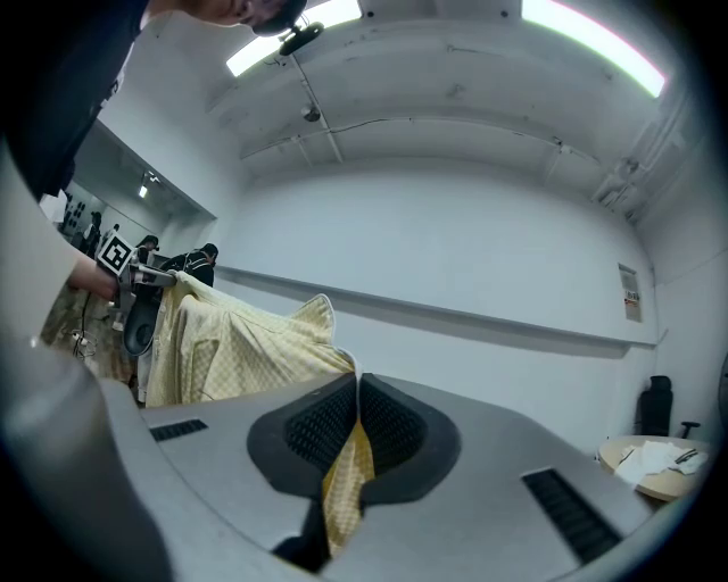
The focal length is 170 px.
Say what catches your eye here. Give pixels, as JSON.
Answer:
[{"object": "wall notice", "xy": [630, 304]}]

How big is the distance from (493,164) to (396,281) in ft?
5.601

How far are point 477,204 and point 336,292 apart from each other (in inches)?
56.55

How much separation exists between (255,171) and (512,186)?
351.6 centimetres

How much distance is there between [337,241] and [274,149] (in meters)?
1.845

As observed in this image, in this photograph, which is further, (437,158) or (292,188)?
(292,188)

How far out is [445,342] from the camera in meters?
1.095

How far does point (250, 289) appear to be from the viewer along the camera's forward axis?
1.658 m

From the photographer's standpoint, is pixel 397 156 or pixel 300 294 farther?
pixel 397 156

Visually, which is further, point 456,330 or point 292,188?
point 292,188

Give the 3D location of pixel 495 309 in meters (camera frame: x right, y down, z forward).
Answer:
(0.878, 0.136, 1.000)

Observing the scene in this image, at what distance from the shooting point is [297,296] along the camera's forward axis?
148.2 centimetres

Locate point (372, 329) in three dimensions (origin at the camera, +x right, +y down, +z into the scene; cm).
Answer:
(5.6, 29.3, 126.0)

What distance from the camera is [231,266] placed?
1.785 metres

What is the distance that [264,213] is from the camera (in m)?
1.912

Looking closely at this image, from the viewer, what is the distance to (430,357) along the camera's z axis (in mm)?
1093

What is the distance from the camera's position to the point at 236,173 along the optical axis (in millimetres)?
2044

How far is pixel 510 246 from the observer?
108.2 centimetres
